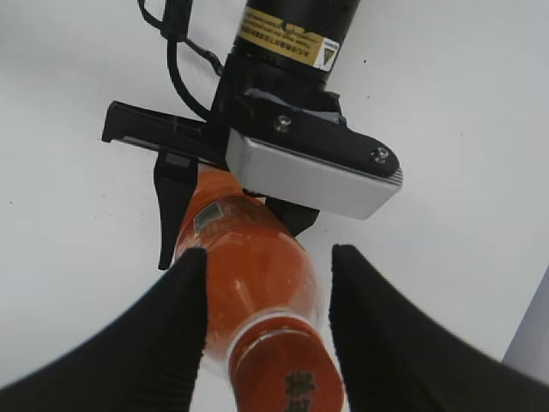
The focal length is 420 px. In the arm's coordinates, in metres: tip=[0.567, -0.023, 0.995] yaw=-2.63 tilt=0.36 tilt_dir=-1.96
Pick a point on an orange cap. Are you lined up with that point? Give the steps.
Orange cap: pixel (285, 371)
Where the gripper would land: (254, 254)
Gap right in the image: about -0.004 m
Gap up in the image: about -0.015 m
Image right, in the arm's axes = (cos(yaw), sin(yaw)) = (cos(-2.63), sin(-2.63)) = (-0.872, -0.490)
Image up, in the arm's axes = (-sin(yaw), cos(yaw)) = (0.490, -0.872)
Move = gap right * image right + gap up * image up = -0.004 * (-0.872, -0.490) + (-0.015) * (0.490, -0.872) = (-0.004, 0.015) m
New position = tip + move = (0.567, -0.023) + (-0.004, 0.015) = (0.563, -0.008) m
Length of the move = sqrt((-0.004)^2 + 0.015^2) = 0.016 m
Lined up (within 0.02 m)? 0.016 < 0.02, so yes
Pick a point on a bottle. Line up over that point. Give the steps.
Bottle: pixel (263, 341)
Where the gripper would land: (254, 254)
Gap right in the image: about -0.007 m (measured in the arm's xy plane; from this camera angle, the point appears right of the landing spot)
Gap up in the image: about -0.010 m
Image right, in the arm's axes = (cos(yaw), sin(yaw)) = (cos(-2.63), sin(-2.63)) = (-0.872, -0.490)
Image up, in the arm's axes = (-sin(yaw), cos(yaw)) = (0.490, -0.872)
Move = gap right * image right + gap up * image up = -0.007 * (-0.872, -0.490) + (-0.010) * (0.490, -0.872) = (0.001, 0.012) m
New position = tip + move = (0.567, -0.023) + (0.001, 0.012) = (0.568, -0.011) m
Length of the move = sqrt(0.001^2 + 0.012^2) = 0.012 m
Already lined up (within 0.02 m)? 0.012 < 0.02, so yes
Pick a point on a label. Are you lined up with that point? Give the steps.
Label: pixel (288, 40)
Where the gripper would land: (254, 254)
Gap right in the image: about 0.034 m
Gap up in the image: about 0.076 m
Image right, in the arm's axes = (cos(yaw), sin(yaw)) = (cos(-2.63), sin(-2.63)) = (-0.872, -0.490)
Image up, in the arm's axes = (-sin(yaw), cos(yaw)) = (0.490, -0.872)
Move = gap right * image right + gap up * image up = 0.034 * (-0.872, -0.490) + 0.076 * (0.490, -0.872) = (0.008, -0.083) m
New position = tip + move = (0.567, -0.023) + (0.008, -0.083) = (0.575, -0.106) m
Length of the move = sqrt(0.008^2 + (-0.083)^2) = 0.083 m
Lined up (within 0.02 m)? 0.083 >= 0.02, so no
